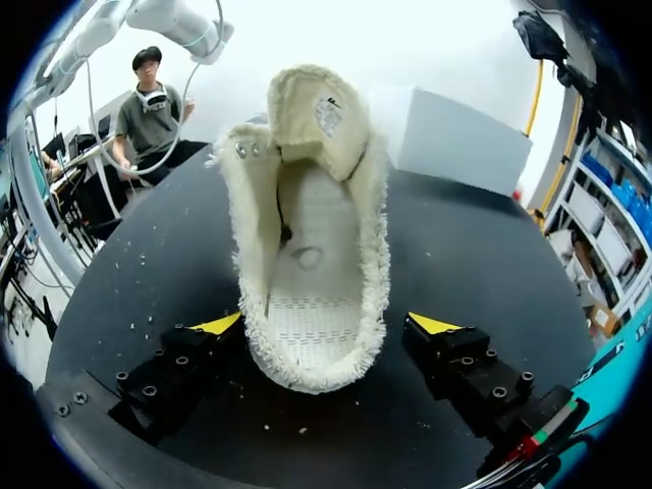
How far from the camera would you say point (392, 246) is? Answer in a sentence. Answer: Its depth is about 19.1 centimetres.
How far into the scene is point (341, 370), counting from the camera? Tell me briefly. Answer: Roughly 8.1 centimetres.
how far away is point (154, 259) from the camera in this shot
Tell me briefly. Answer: 15.2 centimetres.
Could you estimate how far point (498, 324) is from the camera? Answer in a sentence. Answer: That's 13.0 centimetres.
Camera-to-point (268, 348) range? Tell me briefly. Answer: About 8.2 centimetres.
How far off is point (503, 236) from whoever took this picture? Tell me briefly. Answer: 22.4 centimetres.
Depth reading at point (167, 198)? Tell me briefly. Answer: Around 22.5 centimetres.
